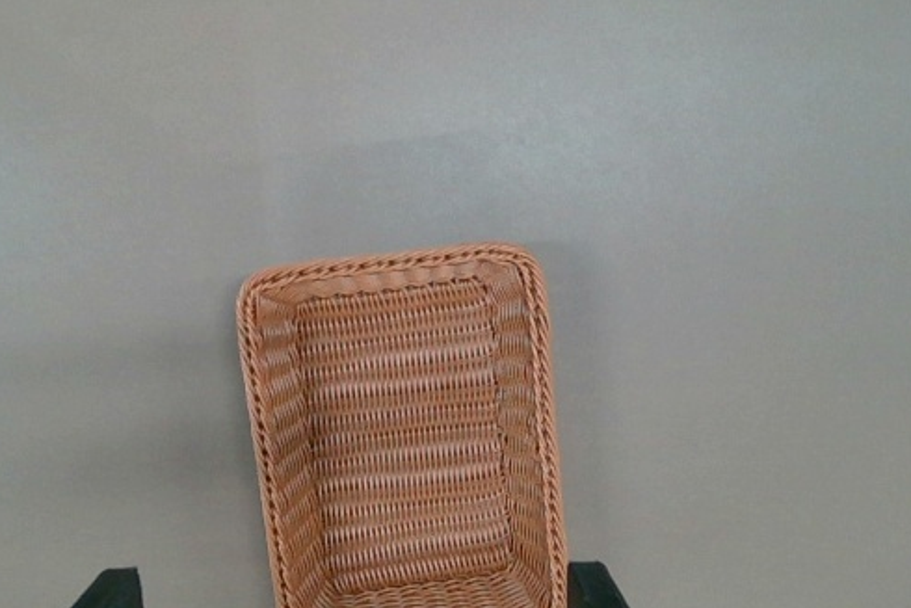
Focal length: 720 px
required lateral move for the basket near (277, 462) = left
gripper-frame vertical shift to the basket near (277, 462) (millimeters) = down: 111
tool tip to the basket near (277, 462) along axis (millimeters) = 423
